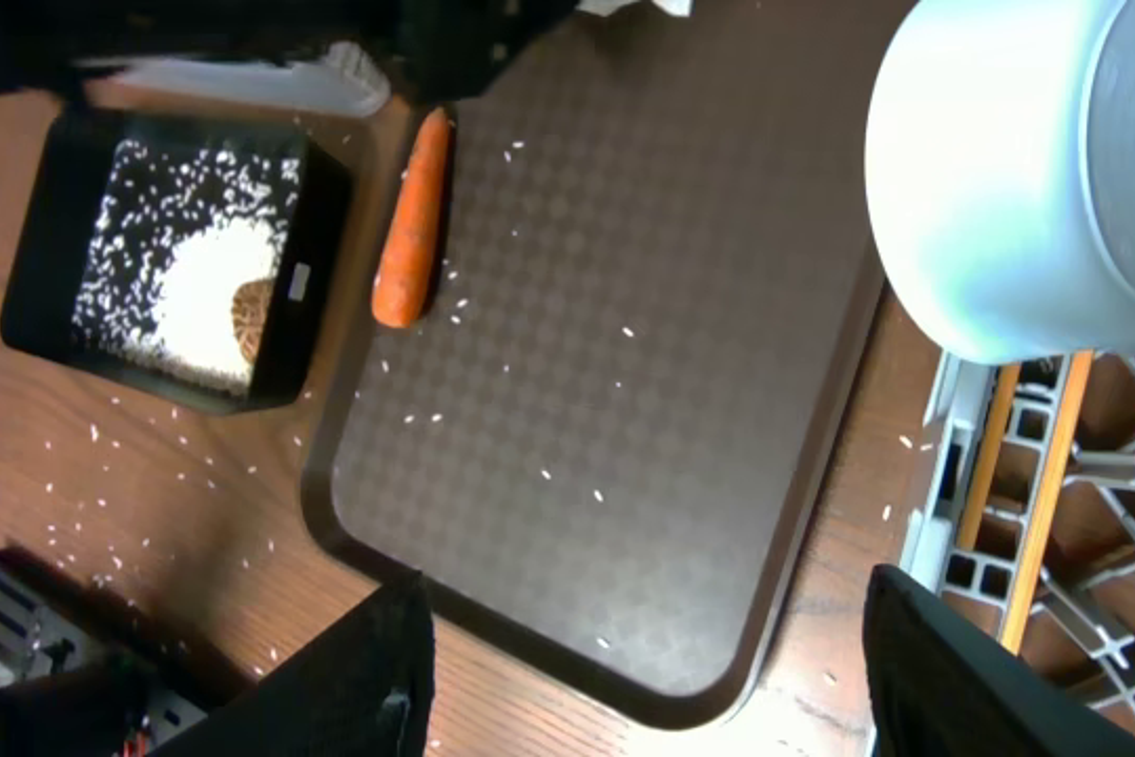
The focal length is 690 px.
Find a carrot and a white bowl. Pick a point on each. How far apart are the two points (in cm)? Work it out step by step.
Carrot: pixel (413, 238), depth ≈ 39.7 cm
White bowl: pixel (1062, 160), depth ≈ 15.7 cm
Offset across the image ≈ 23.8 cm
Depth offset = 39.7 - 15.7 = 24.0 cm
Total distance = √(offset across the image² + depth offset²) = √(23.8² + 24.0²) = 33.8 cm
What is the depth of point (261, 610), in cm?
43.5
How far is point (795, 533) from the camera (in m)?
0.320
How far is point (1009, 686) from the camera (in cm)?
6.4
